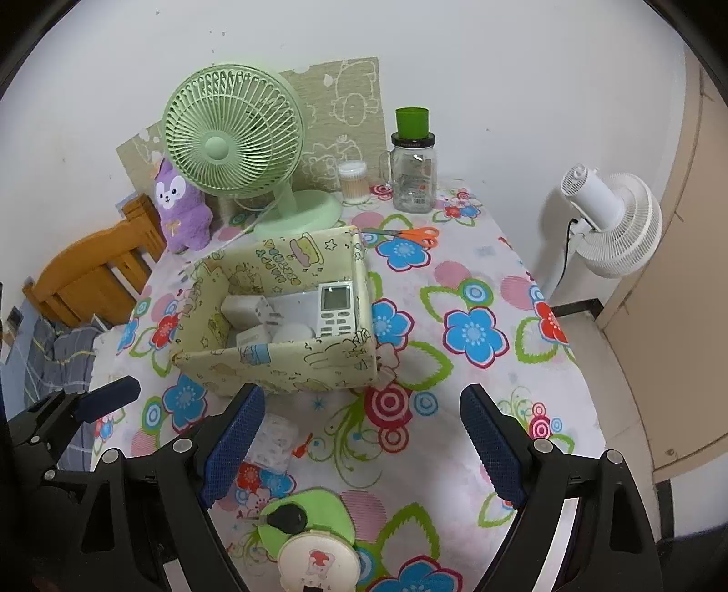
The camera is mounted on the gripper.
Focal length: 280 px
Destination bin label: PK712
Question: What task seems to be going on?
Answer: The robot seems to be sorting or picking up small items on a table with an open box.

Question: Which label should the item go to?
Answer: The item should go to the bin labelled PK712.

Question: Are the camera and the white remote @ [335, 308] separated by more than 20 cm? True or false?
Answer: True.

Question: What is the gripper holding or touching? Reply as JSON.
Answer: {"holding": null, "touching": null}

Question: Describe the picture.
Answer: A robot gripper is over a table with a flowered cloth, holding an open printed box of small items, a green fan, a purple plush toy and a glass jar with a green lid, with a white fan nearby.

